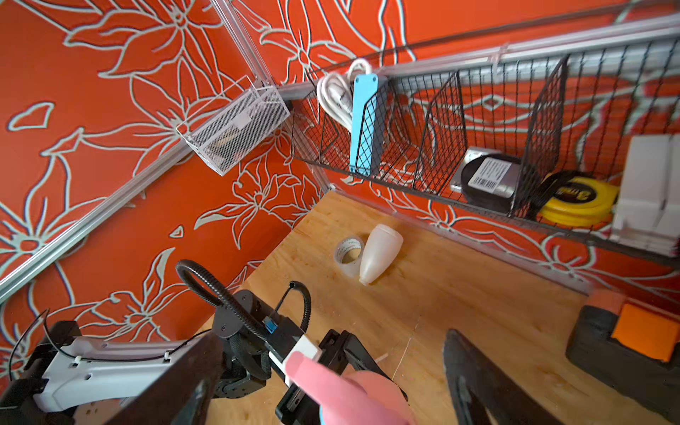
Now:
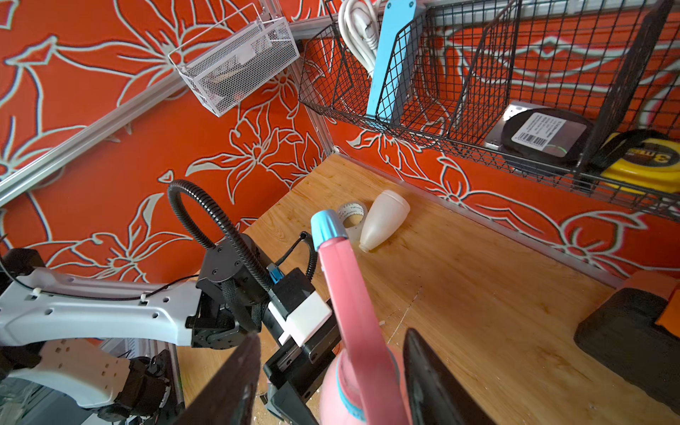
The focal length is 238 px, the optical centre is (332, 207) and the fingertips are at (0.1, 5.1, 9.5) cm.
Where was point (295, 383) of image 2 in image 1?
[305, 421]
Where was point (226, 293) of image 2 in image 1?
[234, 347]
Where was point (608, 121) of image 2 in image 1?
[540, 166]
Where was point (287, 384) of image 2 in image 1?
[297, 422]
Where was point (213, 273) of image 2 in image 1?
[222, 329]
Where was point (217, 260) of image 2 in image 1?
[224, 317]
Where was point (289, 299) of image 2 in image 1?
[283, 346]
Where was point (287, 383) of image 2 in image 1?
[296, 422]
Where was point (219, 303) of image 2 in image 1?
[230, 355]
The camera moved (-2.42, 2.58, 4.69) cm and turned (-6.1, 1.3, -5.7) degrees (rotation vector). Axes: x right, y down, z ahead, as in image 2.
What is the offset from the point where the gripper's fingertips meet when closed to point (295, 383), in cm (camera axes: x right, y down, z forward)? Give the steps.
Same point in image 1: (305, 421)
Lens distortion: small, but non-square pixels can throw off triangulation
Depth by eye ≈ 22.3 cm
Right of the camera ≈ -3.4 cm
Down from the camera ≈ 15.4 cm
Offset = (right, down, depth) − fingertips = (-3.4, 15.4, 22.3) − (0.1, 5.1, 9.5) = (-3.5, 10.3, 12.8) cm
If I closed now, would that point be between the fingertips? no
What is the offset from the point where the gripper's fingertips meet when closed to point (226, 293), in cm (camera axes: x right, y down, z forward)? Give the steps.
Same point in image 1: (234, 347)
Lens distortion: small, but non-square pixels can throw off triangulation
Depth by eye ≈ 24.7 cm
Right of the camera ≈ -11.0 cm
Down from the camera ≈ 8.4 cm
Offset = (right, down, depth) − fingertips = (-11.0, 8.4, 24.7) − (0.1, 5.1, 9.5) = (-11.1, 3.3, 15.2) cm
If I closed now, would that point be between the fingertips? no
